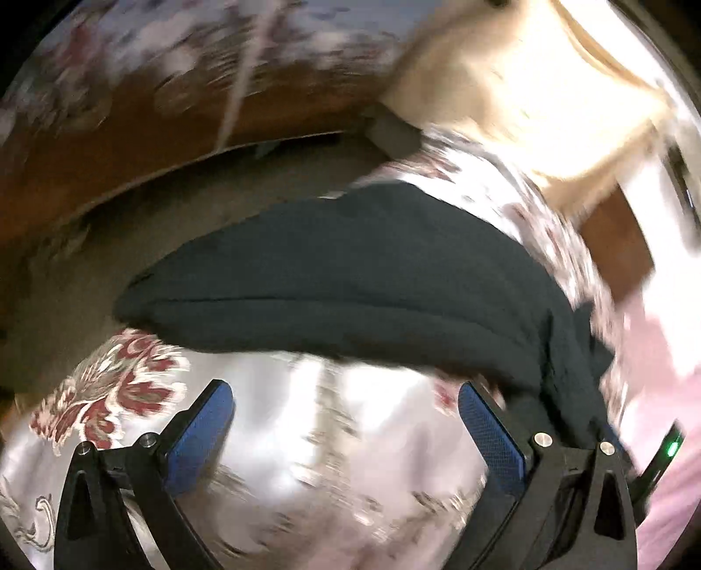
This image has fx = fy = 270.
Between the spot at [177, 281] and the spot at [472, 101], the one closer to the camera is the spot at [177, 281].
Between the spot at [305, 194] and the spot at [150, 152], the one closer to the camera is the spot at [150, 152].
Between the spot at [451, 219] and the spot at [426, 183], the one closer to the camera is the spot at [451, 219].
